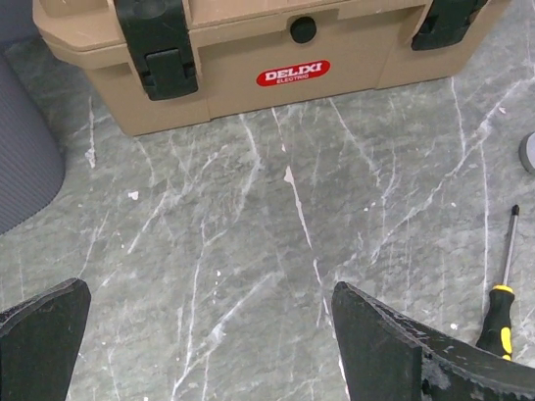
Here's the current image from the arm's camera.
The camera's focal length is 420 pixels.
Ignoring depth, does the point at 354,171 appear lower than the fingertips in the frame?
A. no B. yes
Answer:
A.
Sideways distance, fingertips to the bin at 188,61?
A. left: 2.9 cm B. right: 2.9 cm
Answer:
A.
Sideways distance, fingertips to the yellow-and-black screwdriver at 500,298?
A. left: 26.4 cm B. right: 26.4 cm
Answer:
B.
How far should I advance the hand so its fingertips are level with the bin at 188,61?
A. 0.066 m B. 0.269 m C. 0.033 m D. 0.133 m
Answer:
B.
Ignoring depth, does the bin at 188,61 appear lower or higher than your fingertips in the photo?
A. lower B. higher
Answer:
B.
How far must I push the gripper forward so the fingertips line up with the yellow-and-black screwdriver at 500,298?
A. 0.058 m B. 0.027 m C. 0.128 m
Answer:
C.
